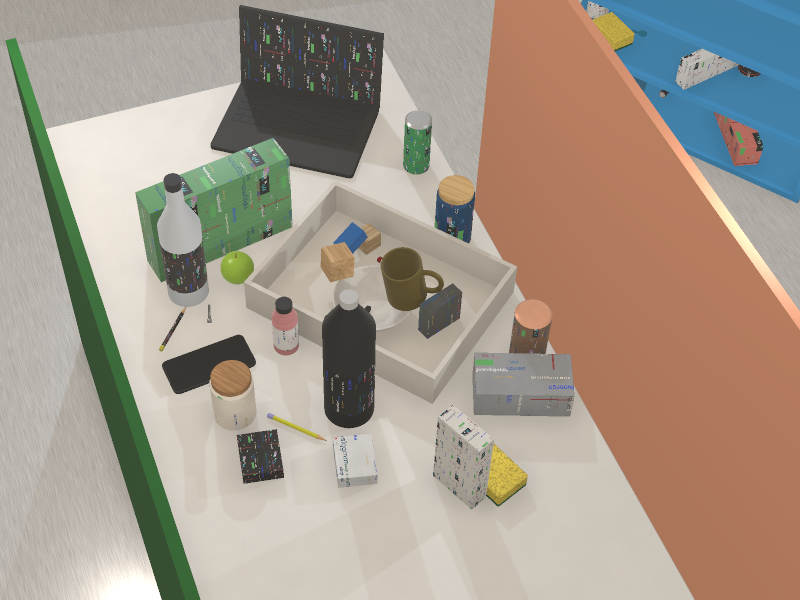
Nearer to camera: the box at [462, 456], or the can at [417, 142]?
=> The box
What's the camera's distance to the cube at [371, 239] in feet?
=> Around 8.7 ft
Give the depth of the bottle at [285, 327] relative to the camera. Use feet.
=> Around 8.1 ft
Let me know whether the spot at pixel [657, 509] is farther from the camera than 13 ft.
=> No
